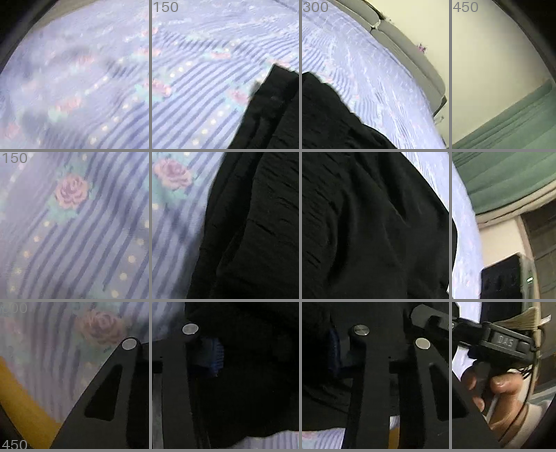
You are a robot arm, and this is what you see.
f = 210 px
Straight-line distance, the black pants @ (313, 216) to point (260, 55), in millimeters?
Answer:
194
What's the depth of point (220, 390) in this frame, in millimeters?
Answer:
76
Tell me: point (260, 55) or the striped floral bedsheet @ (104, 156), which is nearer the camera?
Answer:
striped floral bedsheet @ (104, 156)
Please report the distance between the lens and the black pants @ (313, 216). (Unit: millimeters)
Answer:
108
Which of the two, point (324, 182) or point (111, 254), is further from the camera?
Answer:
point (324, 182)
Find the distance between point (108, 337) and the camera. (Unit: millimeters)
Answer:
65
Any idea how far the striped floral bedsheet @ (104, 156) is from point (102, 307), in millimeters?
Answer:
75
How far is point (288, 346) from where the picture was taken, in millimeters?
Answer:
86
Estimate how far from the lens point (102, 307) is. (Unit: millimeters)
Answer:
66
